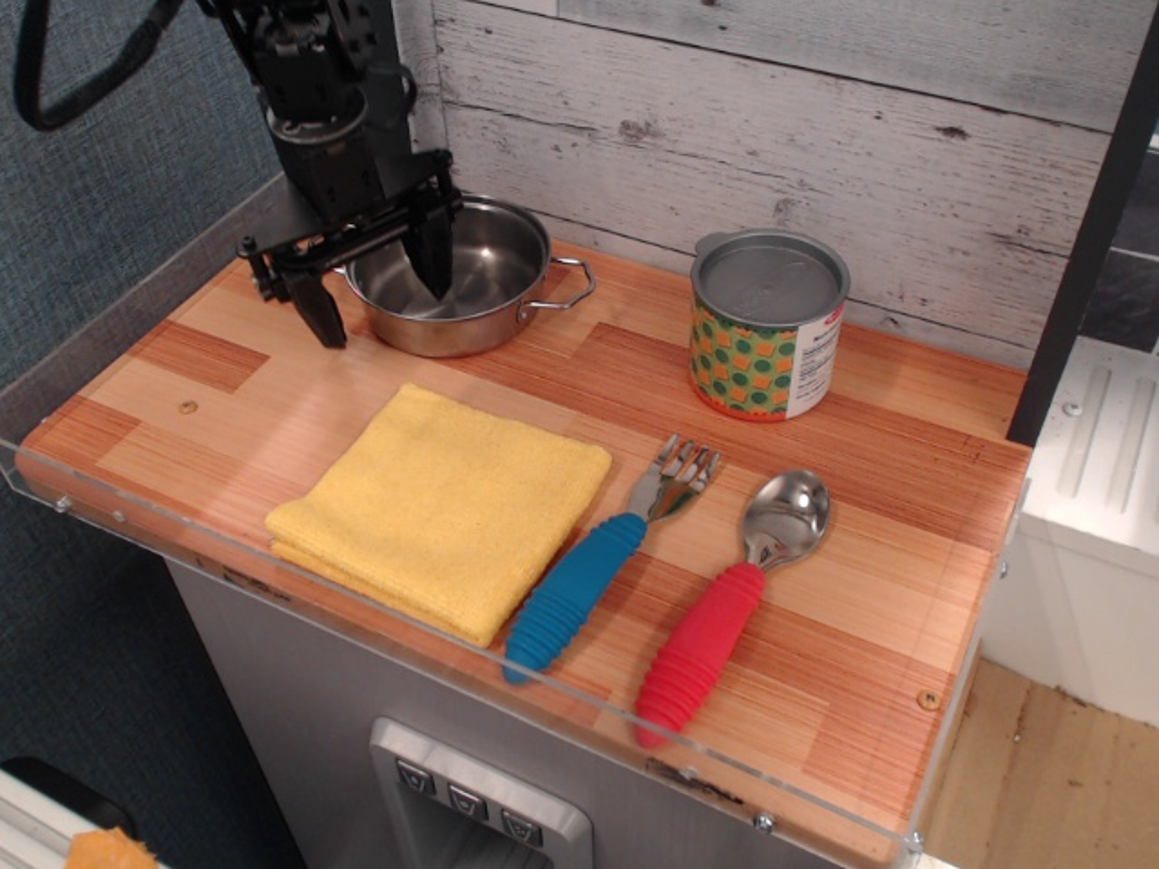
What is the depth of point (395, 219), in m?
0.492
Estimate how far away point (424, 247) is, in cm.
50.0
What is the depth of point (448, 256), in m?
0.508
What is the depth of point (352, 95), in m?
0.442
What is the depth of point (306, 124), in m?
0.433
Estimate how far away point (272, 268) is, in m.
0.478
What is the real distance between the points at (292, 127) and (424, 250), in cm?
8.9
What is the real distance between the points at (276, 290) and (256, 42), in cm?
10.8
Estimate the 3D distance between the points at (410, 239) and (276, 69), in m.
0.117
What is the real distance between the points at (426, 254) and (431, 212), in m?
0.022
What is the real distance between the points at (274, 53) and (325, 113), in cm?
2.9
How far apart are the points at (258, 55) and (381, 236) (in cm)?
10.2
